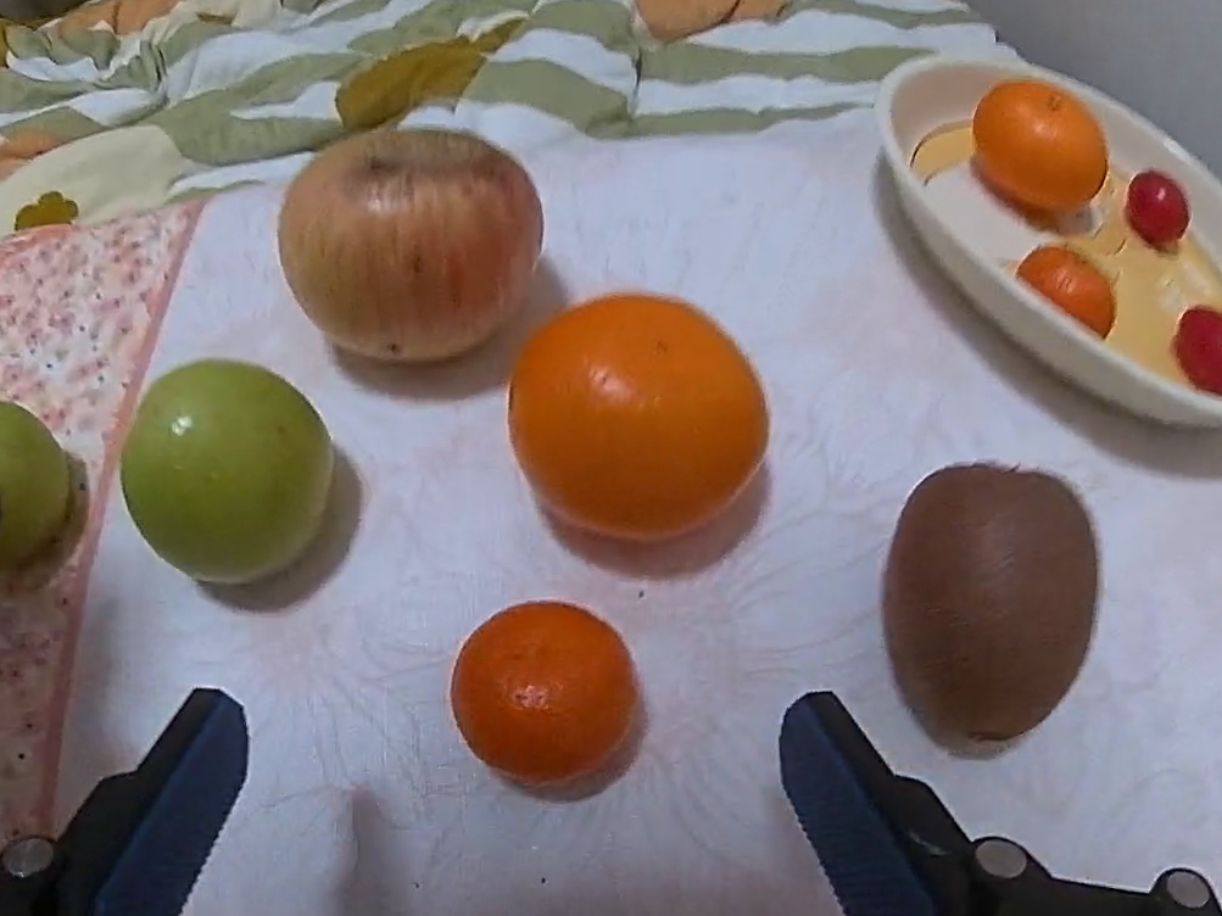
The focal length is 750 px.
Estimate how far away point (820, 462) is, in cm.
18.8
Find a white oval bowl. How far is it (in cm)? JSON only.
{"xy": [970, 246], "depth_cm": 17.8}
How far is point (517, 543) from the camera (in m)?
0.186
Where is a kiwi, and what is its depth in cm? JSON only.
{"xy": [988, 602], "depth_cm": 12.9}
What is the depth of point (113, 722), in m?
0.172
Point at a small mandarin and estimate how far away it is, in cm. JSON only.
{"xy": [543, 691], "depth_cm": 13.6}
